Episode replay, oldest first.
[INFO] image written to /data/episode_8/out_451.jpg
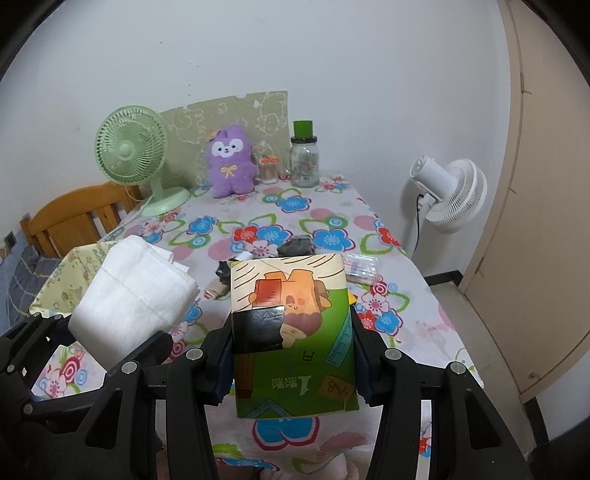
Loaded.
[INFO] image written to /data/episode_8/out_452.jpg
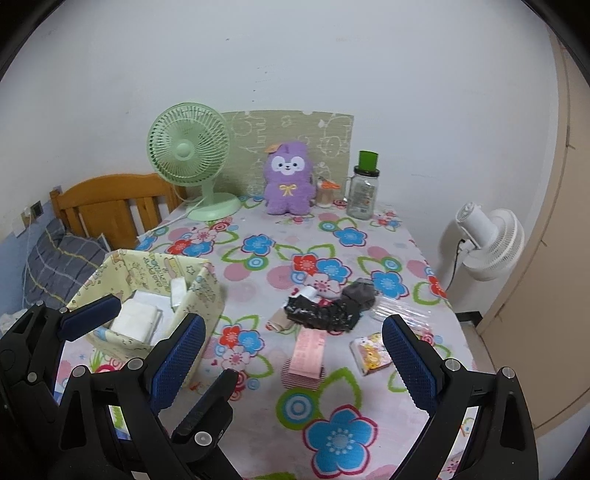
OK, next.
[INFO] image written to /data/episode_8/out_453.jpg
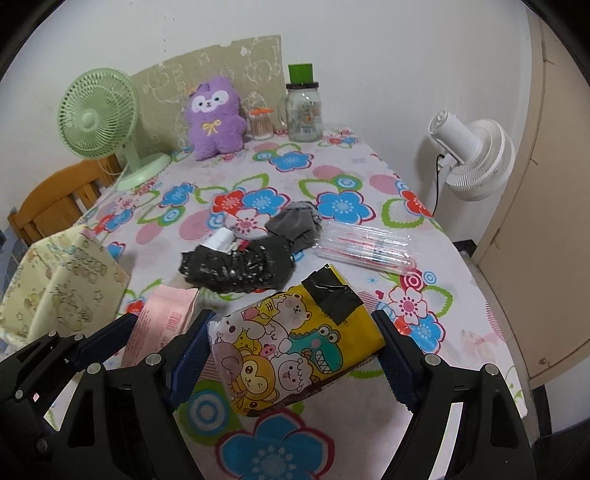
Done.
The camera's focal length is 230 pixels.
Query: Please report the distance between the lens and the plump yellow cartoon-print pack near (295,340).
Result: 96 millimeters
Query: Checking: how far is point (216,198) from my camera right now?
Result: 342 millimeters
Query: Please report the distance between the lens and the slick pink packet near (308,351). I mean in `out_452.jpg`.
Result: 286 millimeters
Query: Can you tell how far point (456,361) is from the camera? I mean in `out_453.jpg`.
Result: 145 millimeters
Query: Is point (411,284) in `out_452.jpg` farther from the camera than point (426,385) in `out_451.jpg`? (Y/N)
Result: Y
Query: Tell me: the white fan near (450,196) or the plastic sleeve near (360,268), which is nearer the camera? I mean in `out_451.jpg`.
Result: The plastic sleeve
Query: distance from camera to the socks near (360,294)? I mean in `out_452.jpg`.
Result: 340 millimeters
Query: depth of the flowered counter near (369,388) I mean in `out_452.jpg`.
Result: 245 millimeters
